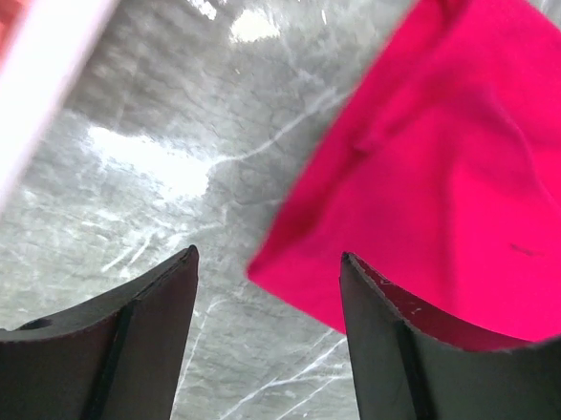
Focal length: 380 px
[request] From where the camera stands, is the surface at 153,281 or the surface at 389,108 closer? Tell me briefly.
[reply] The surface at 153,281 is nearer.
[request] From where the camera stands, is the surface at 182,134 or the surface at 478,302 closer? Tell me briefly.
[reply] The surface at 182,134 is nearer.
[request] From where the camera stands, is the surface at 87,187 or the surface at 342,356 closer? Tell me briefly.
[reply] The surface at 87,187 is nearer.
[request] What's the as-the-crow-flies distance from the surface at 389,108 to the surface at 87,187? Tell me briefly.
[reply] ~16.3 cm
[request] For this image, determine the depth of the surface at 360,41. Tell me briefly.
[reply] Maybe 17.8 cm.
